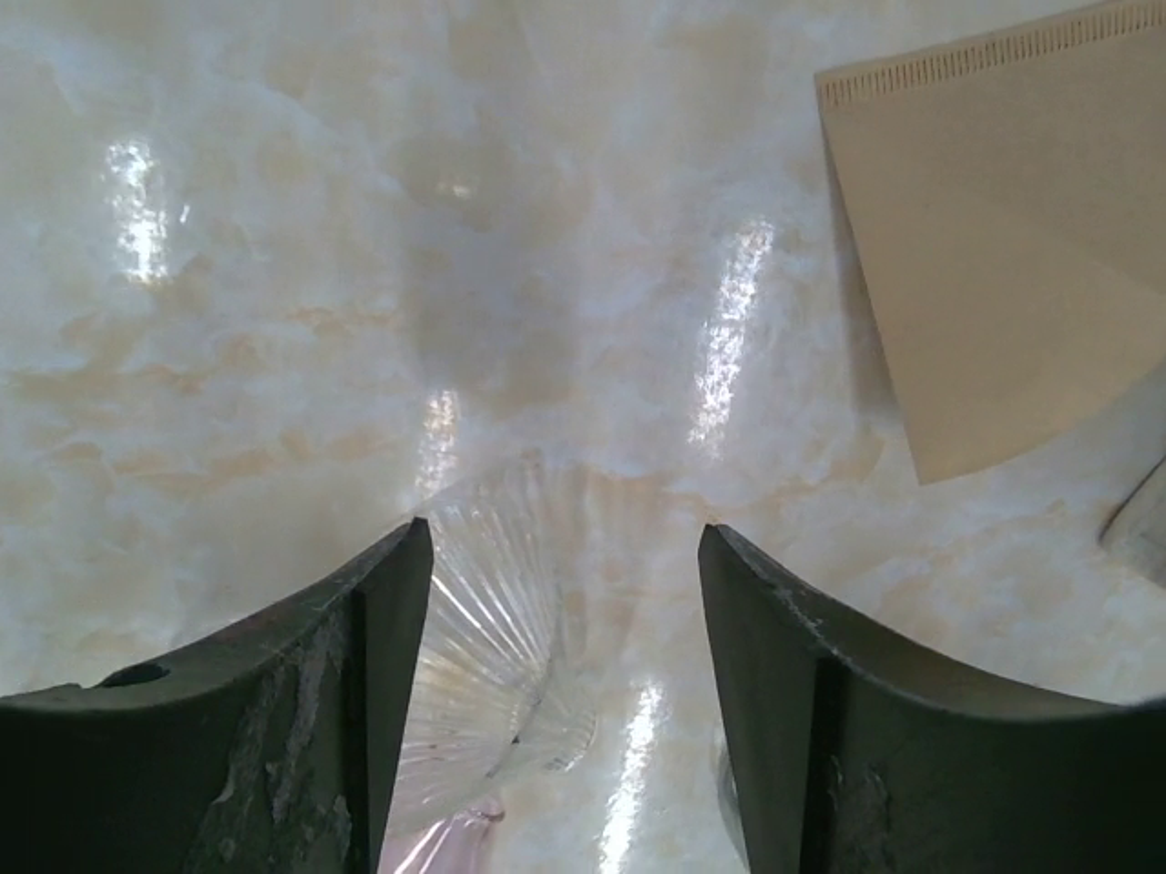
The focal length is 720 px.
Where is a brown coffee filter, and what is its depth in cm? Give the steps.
Location: (1021, 219)
Edge pixels: (986, 35), (1079, 419)
Apparent size = sqrt((1079 - 986)^2 + (419 - 35)^2) = 395 px
True size: about 10.6 cm
Depth = focal length * true size / apparent size = 720 * 10.6 / 395 = 19.3 cm
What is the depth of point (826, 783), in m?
0.076
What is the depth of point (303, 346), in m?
0.208
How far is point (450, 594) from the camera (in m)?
0.244
